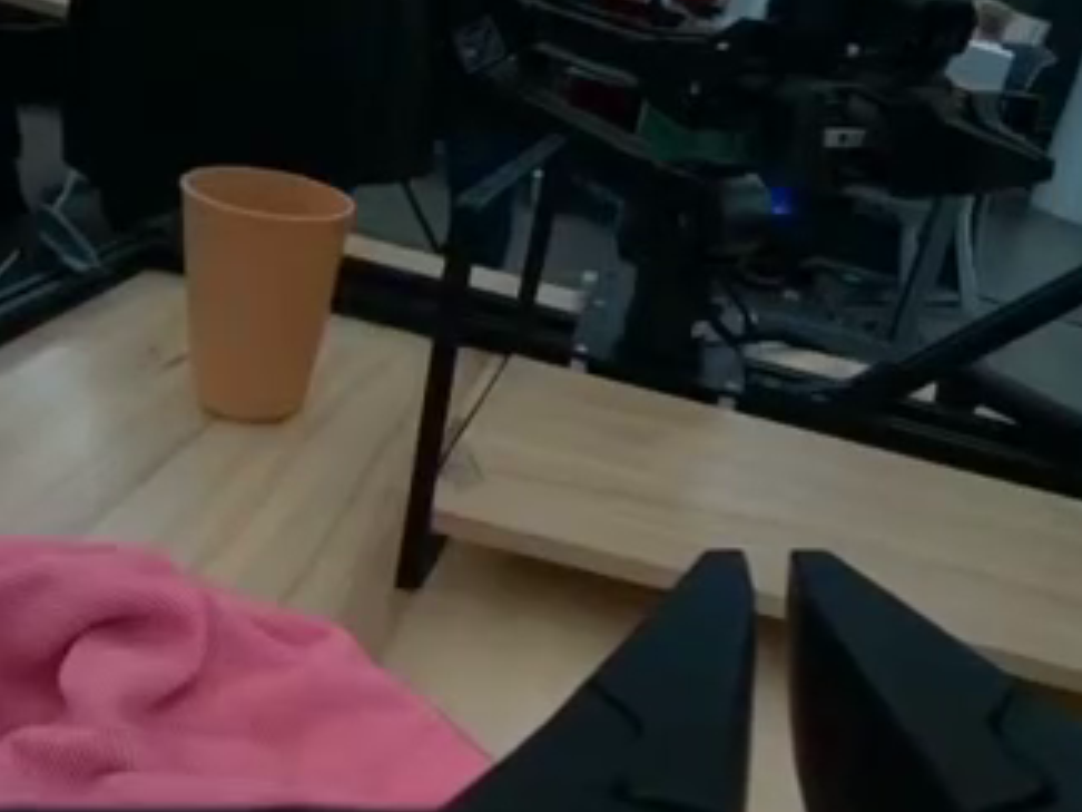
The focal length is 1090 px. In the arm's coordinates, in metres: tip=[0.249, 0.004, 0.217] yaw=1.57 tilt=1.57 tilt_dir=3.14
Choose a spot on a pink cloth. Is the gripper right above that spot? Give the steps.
Pink cloth: pixel (5, 669)
Going straight down, the gripper lands: below the image
Gap right in the image: about -0.195 m
Gap up in the image: about 0.210 m
Image right, in the arm's axes = (cos(yaw), sin(yaw)) = (cos(1.57), sin(1.57)) = (0.001, 1.000)
Image up, in the arm's axes = (-sin(yaw), cos(yaw)) = (-1.000, 0.001)
Move = gap right * image right + gap up * image up = -0.195 * (0.001, 1.000) + 0.210 * (-1.000, 0.001) = (-0.210, -0.195) m
Target = tip + move = (0.249, 0.004) + (-0.210, -0.195) = (0.039, -0.191) m
Distance to move = sqrt((-0.210)^2 + (-0.195)^2) = 0.287 m
Lined up (within 0.02 m)? 0.287 >= 0.02, so no
